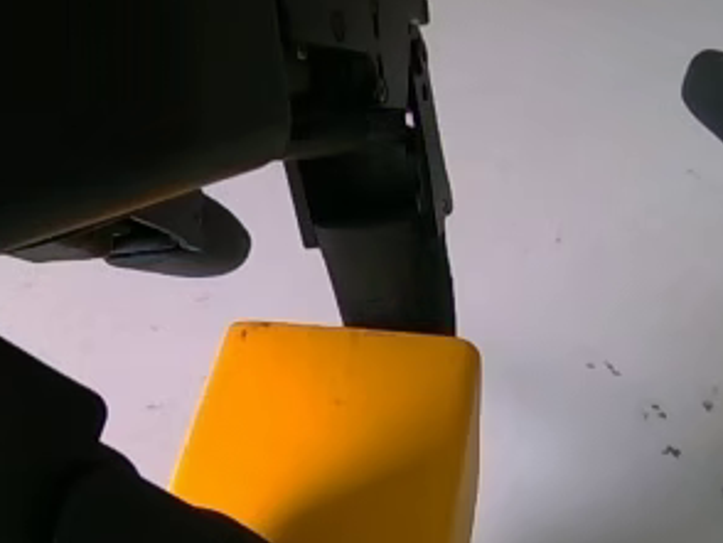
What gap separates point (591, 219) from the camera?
0.40m

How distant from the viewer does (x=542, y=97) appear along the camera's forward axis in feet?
1.53

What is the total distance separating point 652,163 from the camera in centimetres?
43.3

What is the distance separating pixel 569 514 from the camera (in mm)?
282

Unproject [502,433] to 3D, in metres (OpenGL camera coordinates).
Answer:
(0.043, -0.050, -0.304)

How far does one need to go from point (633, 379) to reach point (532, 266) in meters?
0.06

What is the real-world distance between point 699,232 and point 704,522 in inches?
5.68

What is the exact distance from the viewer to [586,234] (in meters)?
0.39

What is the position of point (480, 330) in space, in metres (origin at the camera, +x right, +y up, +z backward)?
(0.040, -0.021, -0.341)

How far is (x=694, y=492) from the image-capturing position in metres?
0.29

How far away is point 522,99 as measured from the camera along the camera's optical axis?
0.46 metres

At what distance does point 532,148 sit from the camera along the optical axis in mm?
434

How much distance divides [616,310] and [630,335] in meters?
0.01

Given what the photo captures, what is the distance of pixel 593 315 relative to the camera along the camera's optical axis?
0.35m

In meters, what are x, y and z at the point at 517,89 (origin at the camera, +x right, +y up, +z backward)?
(0.070, 0.083, -0.472)
